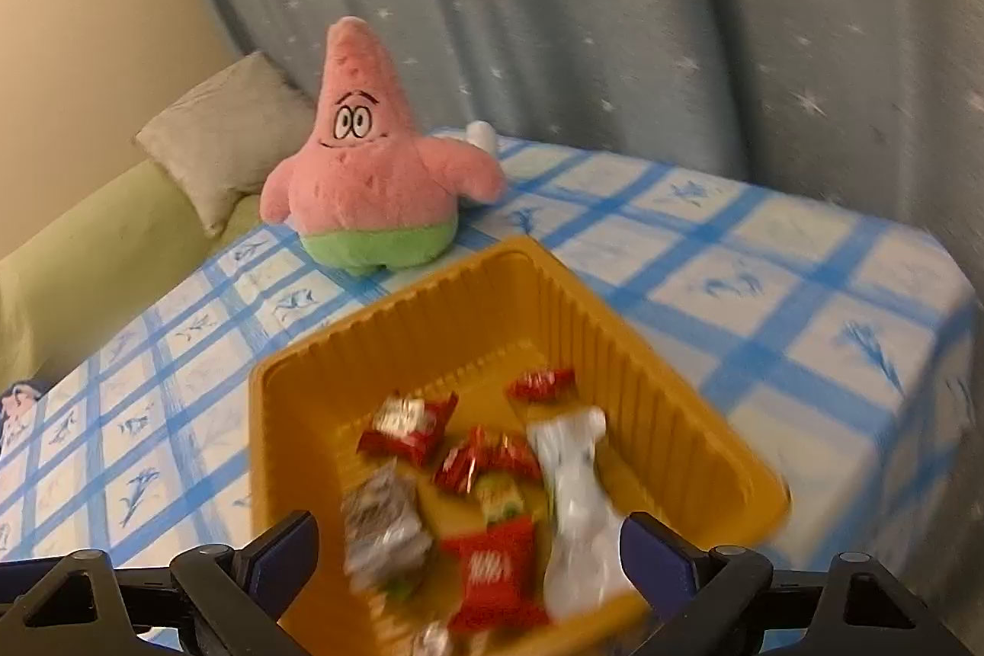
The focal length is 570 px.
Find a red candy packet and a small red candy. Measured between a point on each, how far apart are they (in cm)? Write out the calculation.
Red candy packet: pixel (409, 426), depth ≈ 34.0 cm
Small red candy: pixel (540, 384), depth ≈ 34.6 cm
Difference across the image ≈ 8.3 cm
Depth difference = 34.6 - 34.0 = 0.6 cm
Distance = sqrt(difference across the image^2 + depth difference^2) = sqrt(8.3^2 + 0.6^2) = 8.3 cm
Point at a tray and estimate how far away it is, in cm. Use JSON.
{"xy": [507, 312], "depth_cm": 39.9}
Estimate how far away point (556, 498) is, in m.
0.277
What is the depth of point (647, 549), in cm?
11.3
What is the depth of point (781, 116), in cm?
48.1
